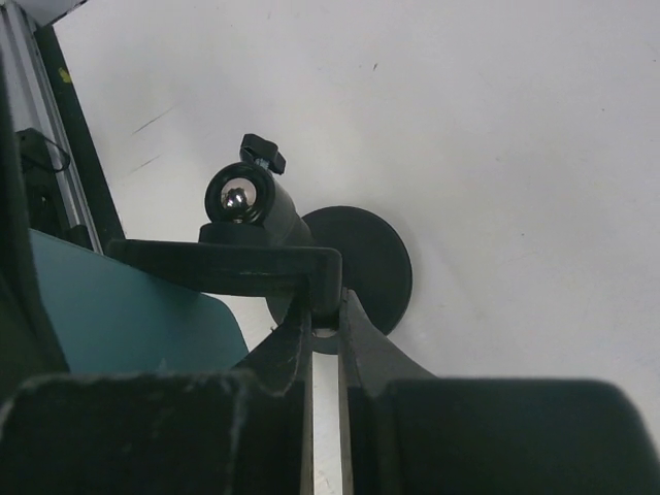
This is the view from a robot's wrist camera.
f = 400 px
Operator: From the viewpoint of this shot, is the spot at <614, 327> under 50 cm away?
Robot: yes
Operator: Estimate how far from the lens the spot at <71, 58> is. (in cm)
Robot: roughly 44.3 cm
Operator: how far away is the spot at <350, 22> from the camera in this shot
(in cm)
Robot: roughly 36.8 cm
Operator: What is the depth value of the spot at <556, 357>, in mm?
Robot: roughly 263 mm
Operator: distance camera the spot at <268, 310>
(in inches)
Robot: roughly 12.4 in
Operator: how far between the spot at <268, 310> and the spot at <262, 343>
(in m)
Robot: roughly 0.223 m
